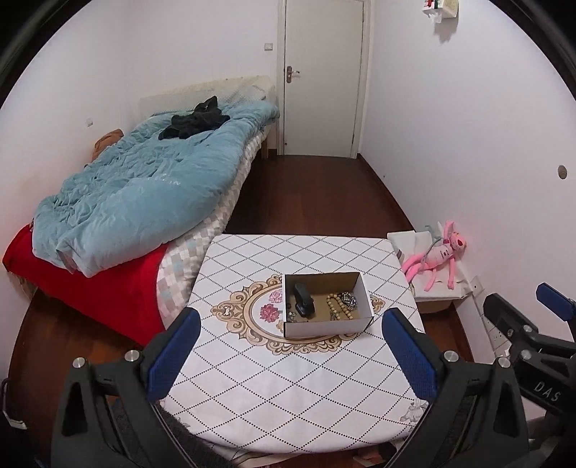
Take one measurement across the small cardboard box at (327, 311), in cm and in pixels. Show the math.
Real span: about 13.5 cm
Endpoints: (326, 273), (329, 336)
Apparent span = sqrt((329 - 326)^2 + (336 - 273)^2) = 63 px
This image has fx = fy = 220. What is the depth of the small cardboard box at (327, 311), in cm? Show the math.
Distance from the camera = focal length * real span / apparent span = 220 * 13.5 / 63 = 47.1 cm
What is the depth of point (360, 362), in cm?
38.2
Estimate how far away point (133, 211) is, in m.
0.468
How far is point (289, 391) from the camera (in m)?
0.341
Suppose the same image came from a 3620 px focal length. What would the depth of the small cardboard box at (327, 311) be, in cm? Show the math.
Distance from the camera = focal length * real span / apparent span = 3620 * 13.5 / 63 = 775.7 cm
